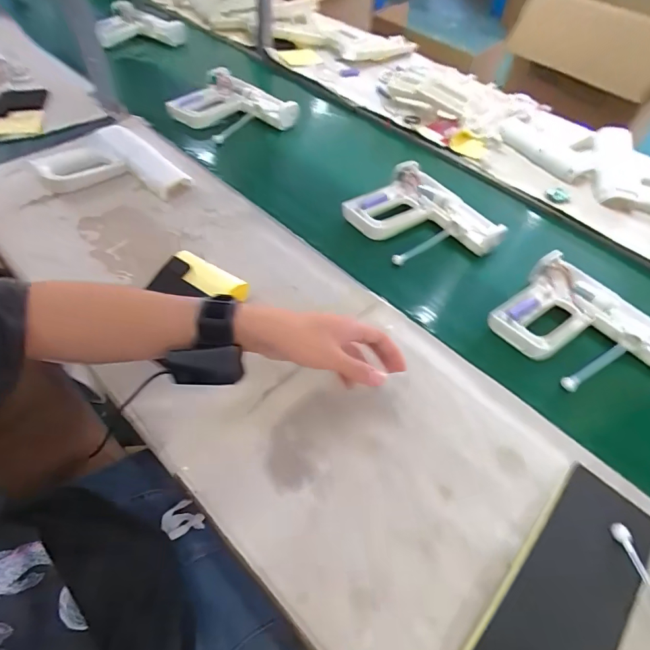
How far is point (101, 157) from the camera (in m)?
0.66
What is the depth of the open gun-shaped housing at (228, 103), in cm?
86.3
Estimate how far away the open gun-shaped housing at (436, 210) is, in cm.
67.5
